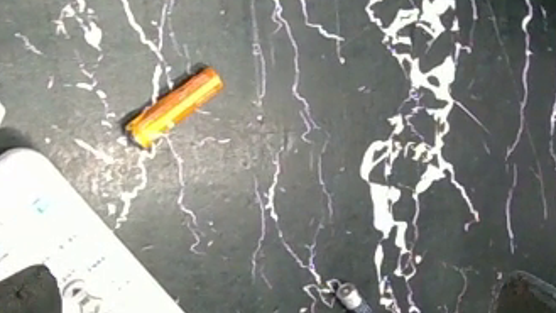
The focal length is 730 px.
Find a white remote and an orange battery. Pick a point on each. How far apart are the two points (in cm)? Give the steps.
White remote: pixel (14, 222), depth ≈ 25.9 cm
Orange battery: pixel (198, 90), depth ≈ 29.3 cm
Offset across the image ≈ 8.0 cm
Depth offset = 29.3 − 25.9 = 3.4 cm
Distance = √(offset across the image² + depth offset²) = √(8.0² + 3.4²) = 8.7 cm
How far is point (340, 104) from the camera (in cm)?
34.0
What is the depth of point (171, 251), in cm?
31.8
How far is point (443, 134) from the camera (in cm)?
37.6
